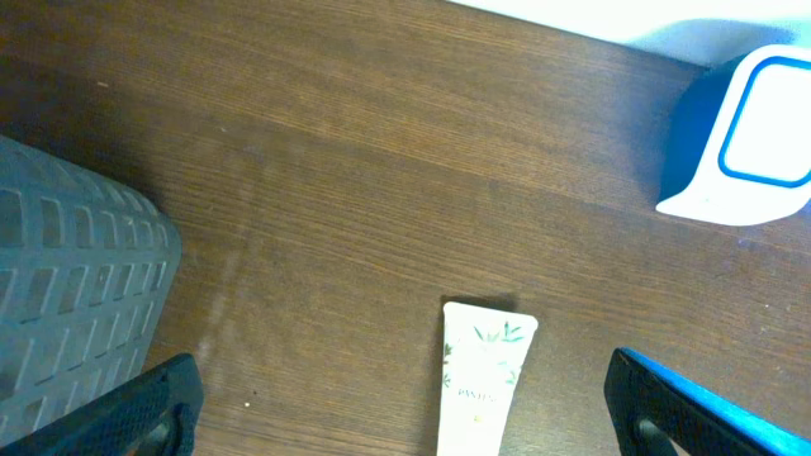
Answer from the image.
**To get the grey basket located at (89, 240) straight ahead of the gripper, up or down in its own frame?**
down

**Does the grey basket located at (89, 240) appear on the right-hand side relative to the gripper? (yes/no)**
no

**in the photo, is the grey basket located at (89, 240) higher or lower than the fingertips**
higher

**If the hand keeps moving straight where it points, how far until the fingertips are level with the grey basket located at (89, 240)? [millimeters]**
120 millimeters

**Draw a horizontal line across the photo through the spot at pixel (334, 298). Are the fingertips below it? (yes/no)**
yes

